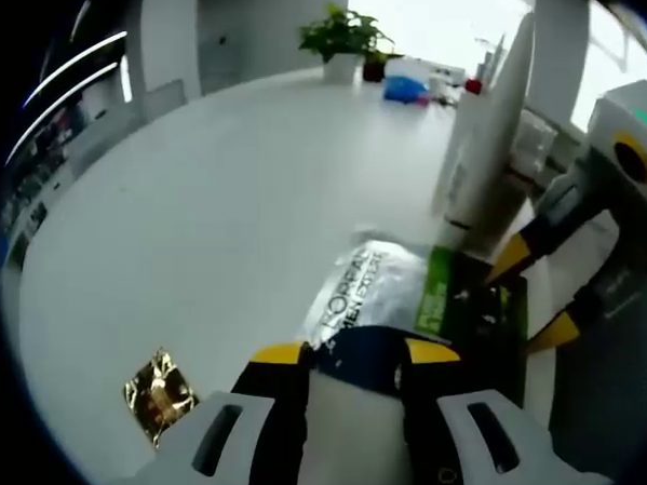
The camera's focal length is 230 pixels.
Q1. Depth-wise, point x=344, y=254 or point x=423, y=98: which comes first?
A1. It looks like point x=344, y=254 is nearer.

Q2. Which is further off, point x=273, y=258 or point x=355, y=188?
A2. point x=355, y=188

Q3. So how far away from us is point x=346, y=354 in this picture?
A3. 12.0 centimeters.

Q4. Is point x=234, y=68 in front of point x=378, y=180, as seen from the camera? Answer yes or no.
A4. No.

